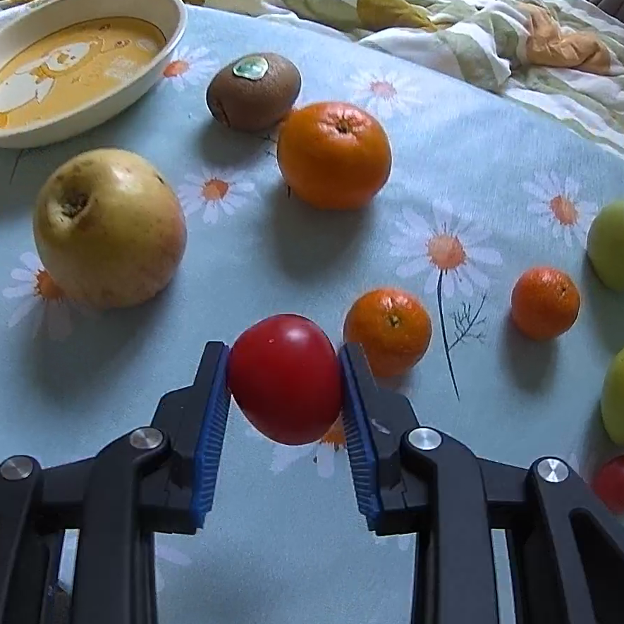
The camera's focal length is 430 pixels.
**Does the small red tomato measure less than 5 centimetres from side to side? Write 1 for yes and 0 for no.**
1

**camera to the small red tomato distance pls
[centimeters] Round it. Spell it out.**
ten centimetres

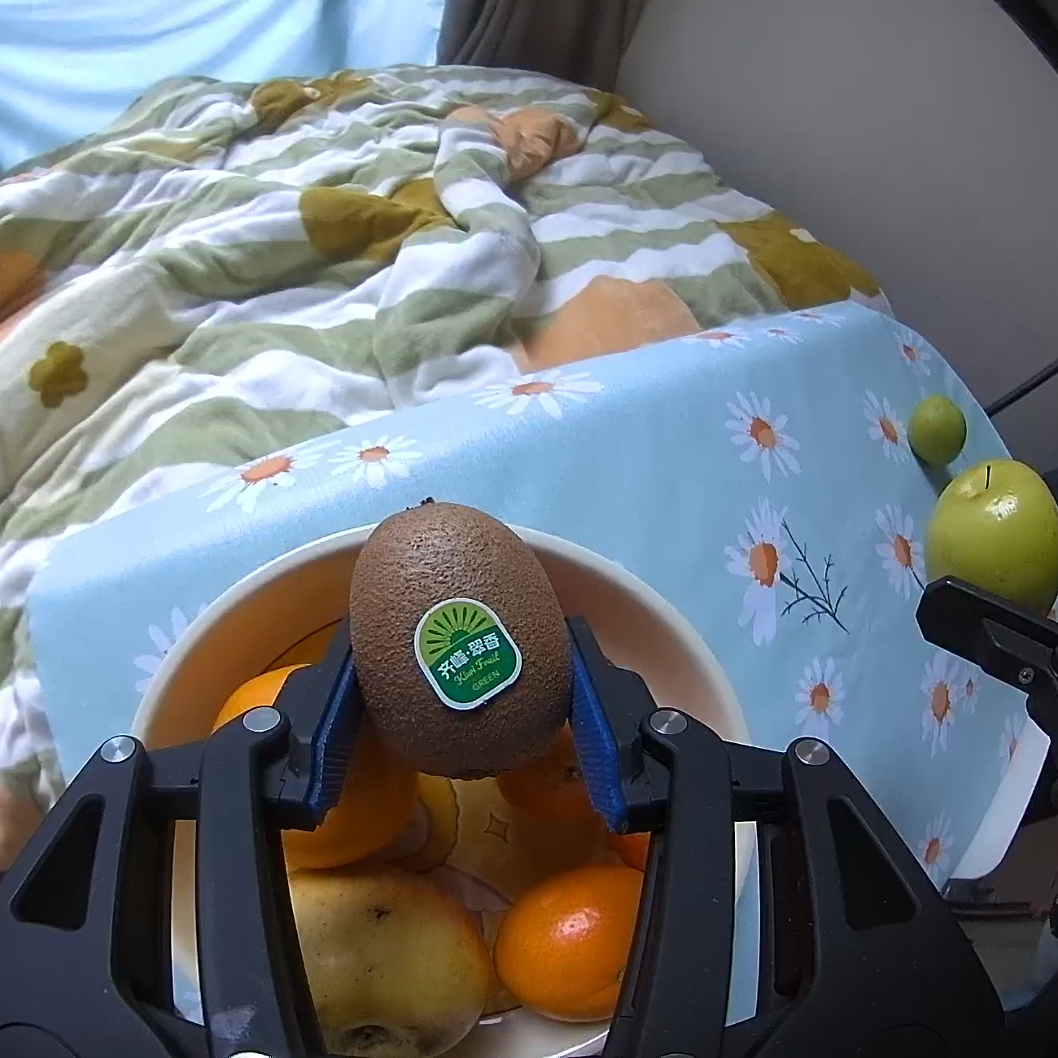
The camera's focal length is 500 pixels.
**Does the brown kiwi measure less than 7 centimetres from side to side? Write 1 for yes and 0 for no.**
1

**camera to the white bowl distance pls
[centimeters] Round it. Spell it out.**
fifteen centimetres

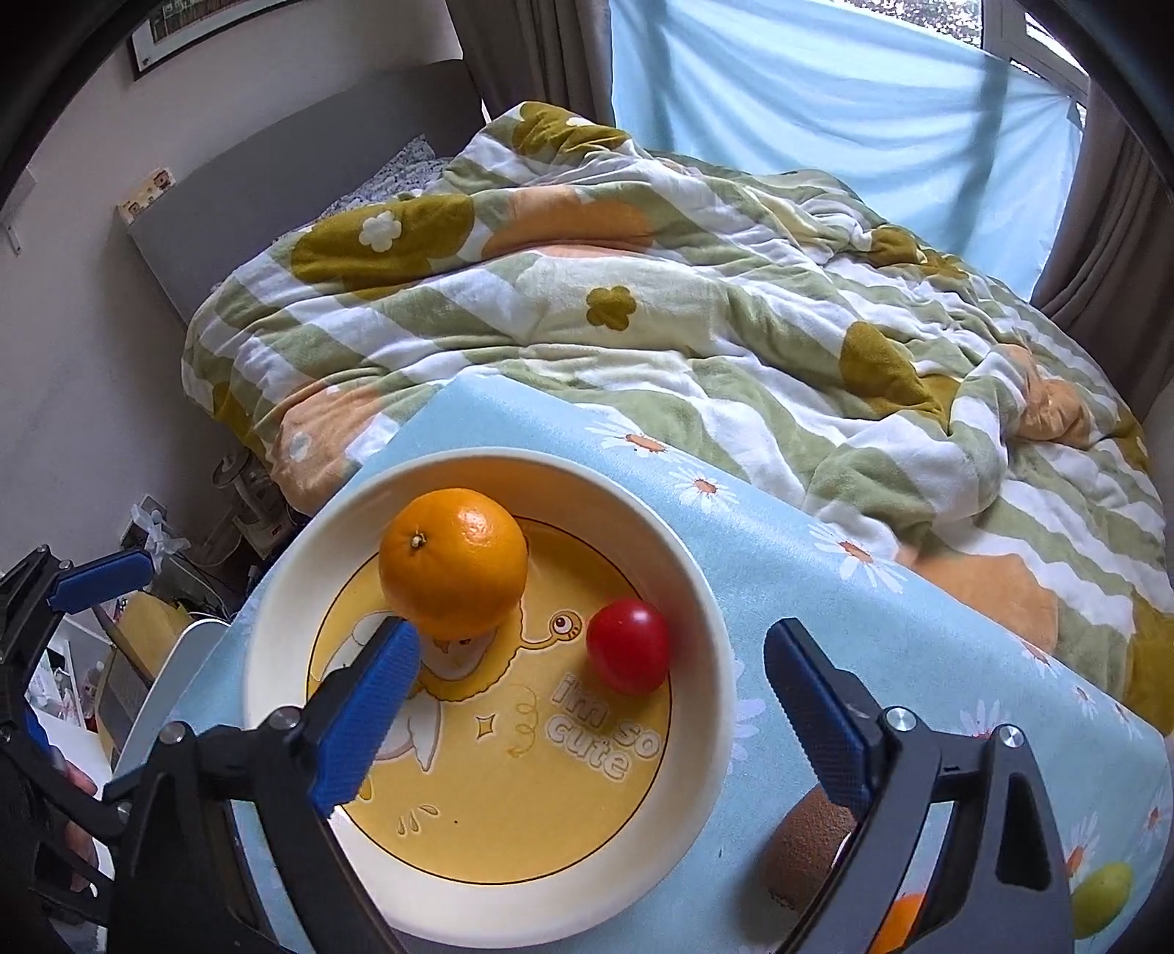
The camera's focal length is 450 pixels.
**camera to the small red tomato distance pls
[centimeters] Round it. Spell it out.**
fifteen centimetres

